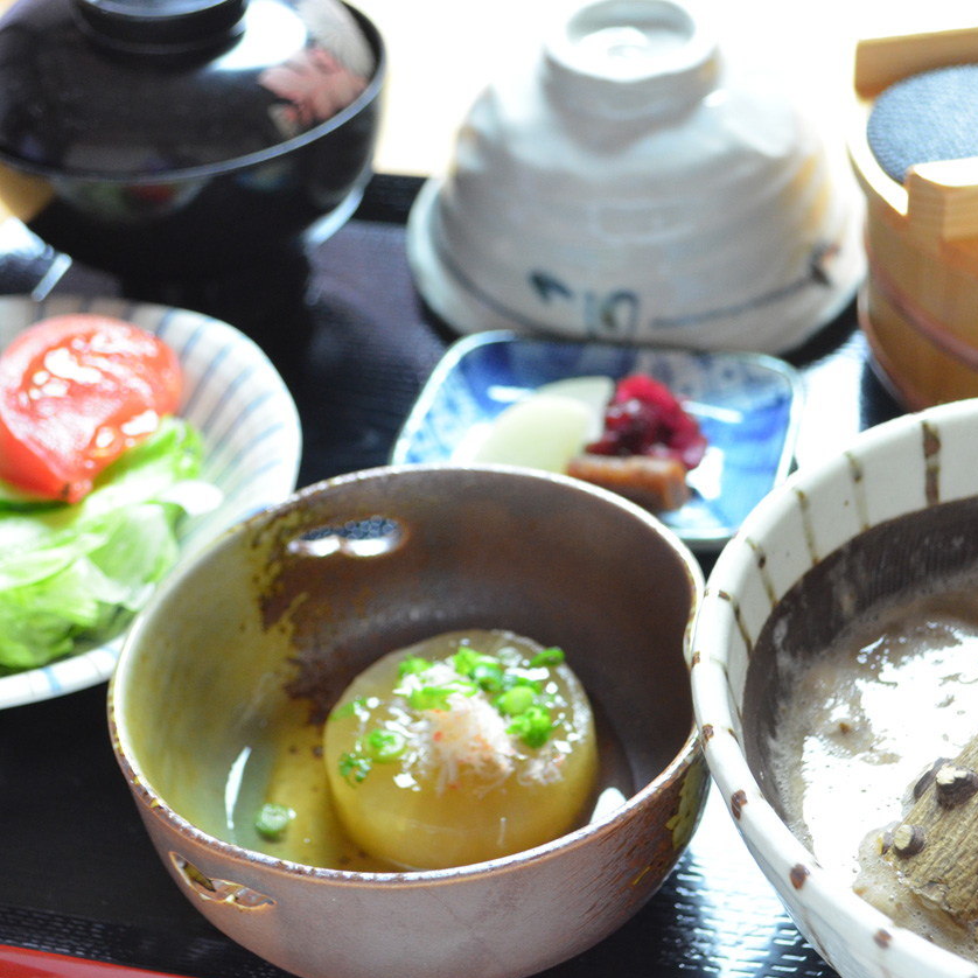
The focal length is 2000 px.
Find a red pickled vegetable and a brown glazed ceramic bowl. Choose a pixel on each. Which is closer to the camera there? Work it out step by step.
Red pickled vegetable: pixel (649, 425), depth: about 55.4 cm
Brown glazed ceramic bowl: pixel (364, 610), depth: about 49.8 cm
Comparison: 49.8 < 55.4
Closer to the camera: brown glazed ceramic bowl
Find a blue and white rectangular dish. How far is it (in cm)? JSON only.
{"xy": [696, 377], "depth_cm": 58.1}
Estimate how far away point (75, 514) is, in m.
0.509
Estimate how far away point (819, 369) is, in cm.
57.9
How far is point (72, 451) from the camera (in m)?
0.509
